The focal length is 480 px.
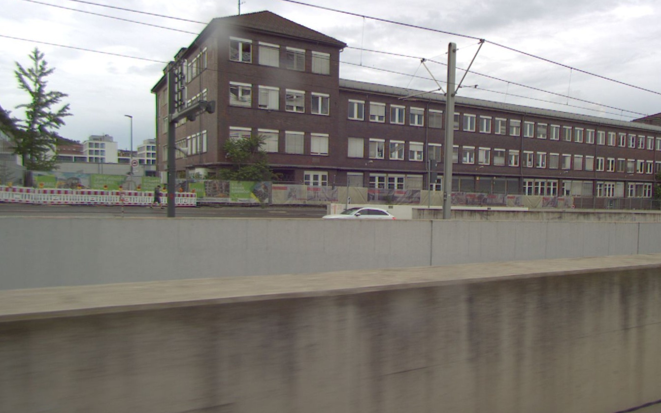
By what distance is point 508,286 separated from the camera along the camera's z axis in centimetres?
1541

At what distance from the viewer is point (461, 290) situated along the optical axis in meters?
14.5

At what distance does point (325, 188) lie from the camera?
150 feet

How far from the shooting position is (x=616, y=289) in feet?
9.12

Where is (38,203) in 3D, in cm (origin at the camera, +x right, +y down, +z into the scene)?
(-1929, -20, 3368)

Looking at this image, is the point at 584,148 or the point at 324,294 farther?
the point at 584,148

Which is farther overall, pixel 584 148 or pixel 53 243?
pixel 584 148

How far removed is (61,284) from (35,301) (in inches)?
20.5

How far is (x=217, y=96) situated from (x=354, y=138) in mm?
14914

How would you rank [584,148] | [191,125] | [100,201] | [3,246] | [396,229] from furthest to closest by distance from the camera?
1. [584,148]
2. [191,125]
3. [100,201]
4. [396,229]
5. [3,246]

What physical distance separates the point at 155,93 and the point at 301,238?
2796 inches

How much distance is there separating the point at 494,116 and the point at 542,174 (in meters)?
10.2

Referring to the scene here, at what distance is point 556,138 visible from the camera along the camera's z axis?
2603 inches

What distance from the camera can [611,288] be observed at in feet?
9.05

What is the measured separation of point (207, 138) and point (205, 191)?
7.42 meters

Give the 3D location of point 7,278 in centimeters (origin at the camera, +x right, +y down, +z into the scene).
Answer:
(-595, 129, 946)

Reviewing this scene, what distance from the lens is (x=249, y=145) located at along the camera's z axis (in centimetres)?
4462

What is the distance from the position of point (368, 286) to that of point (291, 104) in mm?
36108

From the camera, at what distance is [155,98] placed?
75.9m

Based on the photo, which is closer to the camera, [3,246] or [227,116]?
[3,246]

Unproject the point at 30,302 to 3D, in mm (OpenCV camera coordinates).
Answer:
(-5659, 1749, 9644)

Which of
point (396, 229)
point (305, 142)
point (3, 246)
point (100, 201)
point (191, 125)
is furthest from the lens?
point (191, 125)

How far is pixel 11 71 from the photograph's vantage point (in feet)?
135
